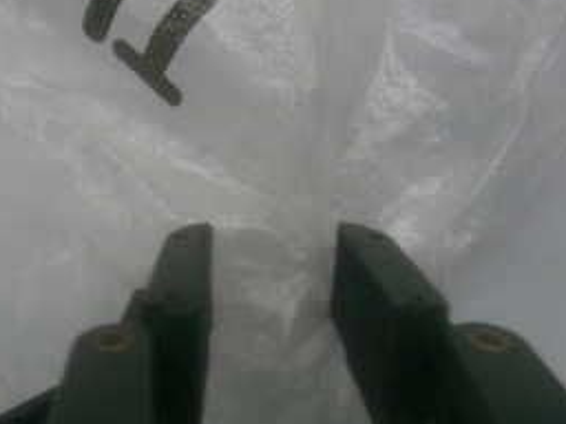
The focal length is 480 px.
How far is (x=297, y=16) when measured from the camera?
0.114 m

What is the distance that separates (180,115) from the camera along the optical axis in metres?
0.121

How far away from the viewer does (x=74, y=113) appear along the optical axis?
0.122m

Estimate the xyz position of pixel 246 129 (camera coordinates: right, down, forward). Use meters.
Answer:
(-0.009, -0.020, 0.117)

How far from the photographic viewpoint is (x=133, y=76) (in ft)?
0.393

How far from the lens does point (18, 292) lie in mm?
109

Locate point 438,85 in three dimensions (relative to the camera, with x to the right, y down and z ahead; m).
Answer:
(0.035, -0.029, 0.114)

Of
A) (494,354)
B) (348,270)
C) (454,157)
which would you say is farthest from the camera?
(454,157)

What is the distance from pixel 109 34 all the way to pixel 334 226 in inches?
2.88

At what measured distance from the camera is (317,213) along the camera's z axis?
0.365 ft

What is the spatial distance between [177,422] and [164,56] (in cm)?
8.3

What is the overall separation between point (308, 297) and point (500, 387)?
48 millimetres

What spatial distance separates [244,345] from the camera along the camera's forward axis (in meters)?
0.102

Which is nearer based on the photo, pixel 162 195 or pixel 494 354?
pixel 494 354

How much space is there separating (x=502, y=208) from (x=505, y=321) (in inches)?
1.22

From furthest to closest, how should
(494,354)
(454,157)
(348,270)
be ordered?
1. (454,157)
2. (348,270)
3. (494,354)

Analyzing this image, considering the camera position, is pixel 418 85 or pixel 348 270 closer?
pixel 348 270

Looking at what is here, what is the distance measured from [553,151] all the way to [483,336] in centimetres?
6.2

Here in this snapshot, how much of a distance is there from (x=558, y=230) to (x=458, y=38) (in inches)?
2.33

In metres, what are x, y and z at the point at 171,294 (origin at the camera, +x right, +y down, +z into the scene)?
(-0.017, 0.013, 0.073)

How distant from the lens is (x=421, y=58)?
0.374ft

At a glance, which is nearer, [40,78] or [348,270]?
[348,270]

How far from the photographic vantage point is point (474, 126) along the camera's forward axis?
0.113 metres
